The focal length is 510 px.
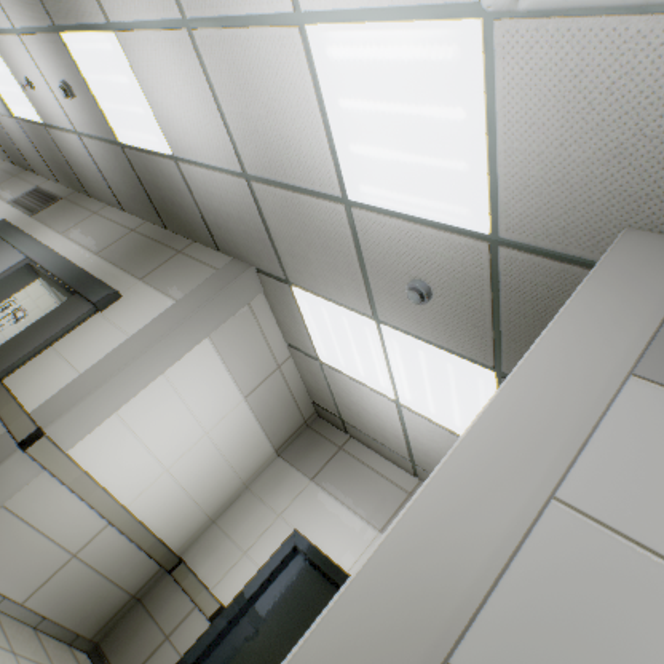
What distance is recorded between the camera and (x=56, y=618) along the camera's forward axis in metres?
4.49

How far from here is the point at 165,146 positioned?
4.34 meters

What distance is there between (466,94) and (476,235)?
27.7 inches

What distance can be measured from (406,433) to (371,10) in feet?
11.6

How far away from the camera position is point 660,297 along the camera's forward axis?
1.71m

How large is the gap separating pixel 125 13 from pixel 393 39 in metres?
2.26

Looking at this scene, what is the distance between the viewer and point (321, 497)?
5450 mm

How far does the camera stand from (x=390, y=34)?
85.8 inches

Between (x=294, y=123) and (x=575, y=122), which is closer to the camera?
(x=575, y=122)

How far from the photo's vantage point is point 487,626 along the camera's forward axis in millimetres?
1174

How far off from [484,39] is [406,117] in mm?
531

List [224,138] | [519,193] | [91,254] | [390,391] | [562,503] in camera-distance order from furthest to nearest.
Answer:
1. [91,254]
2. [390,391]
3. [224,138]
4. [519,193]
5. [562,503]

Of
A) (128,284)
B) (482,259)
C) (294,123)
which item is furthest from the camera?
(128,284)

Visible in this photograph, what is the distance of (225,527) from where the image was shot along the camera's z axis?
548 cm

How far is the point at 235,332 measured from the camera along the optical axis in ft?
15.9

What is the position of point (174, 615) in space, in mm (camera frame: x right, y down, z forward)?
(-1525, 2752, 4933)

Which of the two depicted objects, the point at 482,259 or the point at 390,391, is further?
the point at 390,391

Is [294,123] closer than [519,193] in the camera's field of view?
No

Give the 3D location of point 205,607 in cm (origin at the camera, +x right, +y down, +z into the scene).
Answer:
(-121, 264, 486)

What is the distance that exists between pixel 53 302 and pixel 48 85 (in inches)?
193

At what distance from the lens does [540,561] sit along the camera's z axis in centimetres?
125

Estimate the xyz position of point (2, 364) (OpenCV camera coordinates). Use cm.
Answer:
(-285, 29, 445)

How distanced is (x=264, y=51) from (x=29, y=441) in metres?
3.10
